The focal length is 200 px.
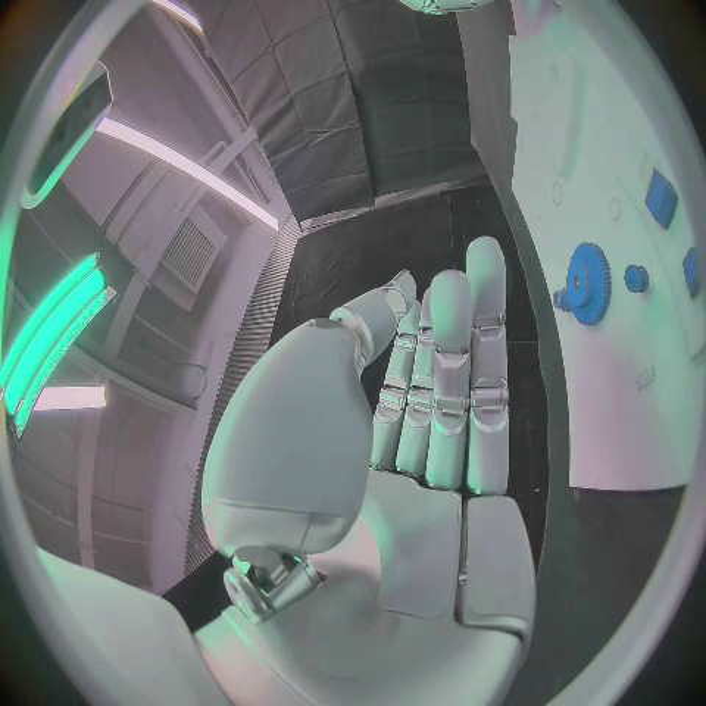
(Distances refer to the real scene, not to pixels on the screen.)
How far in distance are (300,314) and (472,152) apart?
1231 mm

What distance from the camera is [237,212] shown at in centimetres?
189.5

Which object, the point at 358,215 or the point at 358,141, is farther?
the point at 358,215

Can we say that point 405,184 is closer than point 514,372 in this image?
No

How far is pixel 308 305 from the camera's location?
3.647ft

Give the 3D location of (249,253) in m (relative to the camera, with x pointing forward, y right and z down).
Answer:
(1.845, -1.132, -0.856)

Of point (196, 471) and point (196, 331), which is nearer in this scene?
point (196, 471)

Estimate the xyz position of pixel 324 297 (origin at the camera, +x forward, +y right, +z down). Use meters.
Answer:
(1.075, -0.174, -0.249)

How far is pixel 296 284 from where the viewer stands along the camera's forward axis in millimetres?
1241

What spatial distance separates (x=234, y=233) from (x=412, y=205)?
2.009m

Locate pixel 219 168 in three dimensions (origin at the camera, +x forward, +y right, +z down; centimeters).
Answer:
(131.1, -128.3, -140.5)

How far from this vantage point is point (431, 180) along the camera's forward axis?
3.164ft

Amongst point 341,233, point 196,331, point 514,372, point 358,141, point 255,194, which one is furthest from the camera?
point 255,194

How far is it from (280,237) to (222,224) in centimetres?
83.9

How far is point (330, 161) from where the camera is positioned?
3.150 feet

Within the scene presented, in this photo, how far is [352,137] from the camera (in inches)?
32.53

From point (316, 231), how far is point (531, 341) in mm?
1430

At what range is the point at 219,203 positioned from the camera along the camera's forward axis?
5.505ft

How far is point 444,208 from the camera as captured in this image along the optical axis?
36.04 inches

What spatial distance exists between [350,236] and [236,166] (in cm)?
198.1

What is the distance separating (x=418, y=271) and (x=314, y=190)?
84.9cm

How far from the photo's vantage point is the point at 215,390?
123.2 cm

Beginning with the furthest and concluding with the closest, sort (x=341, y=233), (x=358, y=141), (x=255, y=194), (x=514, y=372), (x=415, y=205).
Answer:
(x=255, y=194) > (x=341, y=233) > (x=415, y=205) > (x=358, y=141) > (x=514, y=372)
